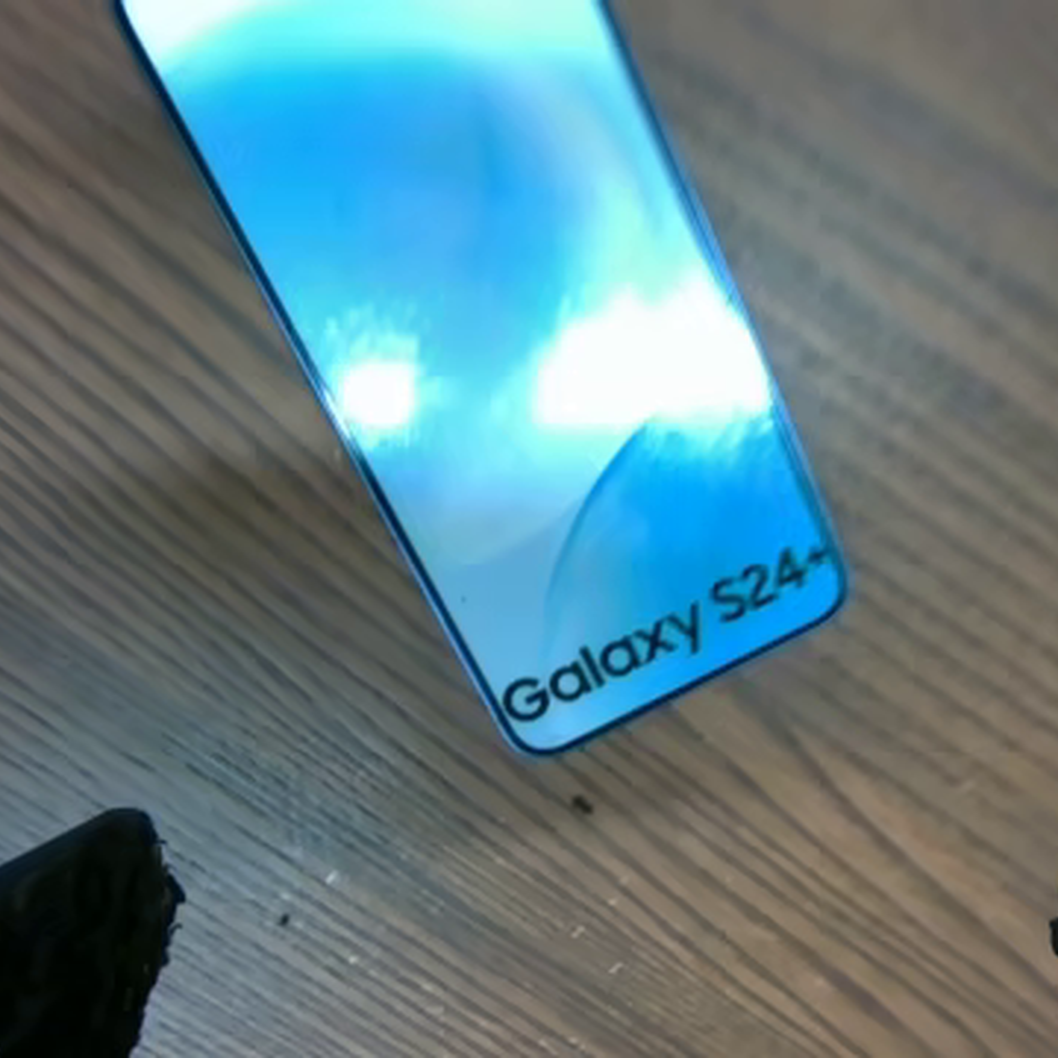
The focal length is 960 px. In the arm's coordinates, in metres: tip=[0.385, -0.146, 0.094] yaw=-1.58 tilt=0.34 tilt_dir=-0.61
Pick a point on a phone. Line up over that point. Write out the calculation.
Phone: pixel (445, 180)
Going straight down, the gripper lands at: (536, 621)
Error right in the picture ≈ -0.016 m
Error up in the picture ≈ 0.081 m
Picture right, in the arm's axes = (cos(yaw), sin(yaw)) = (cos(-1.58), sin(-1.58)) = (-0.009, -1.000)
Picture up, in the arm's axes = (-sin(yaw), cos(yaw)) = (1.000, -0.009)
Move = error right · picture right + error up · picture up = -0.016 · (-0.009, -1.000) + 0.081 · (1.000, -0.009) = (0.081, 0.015) m
Goal = tip + move = (0.385, -0.146) + (0.081, 0.015) = (0.466, -0.131) m
Length of the move = √(0.081² + 0.015²) = 0.082 m
Lined up before moving (within 0.02 m)? 0.082 ≥ 0.02, so no
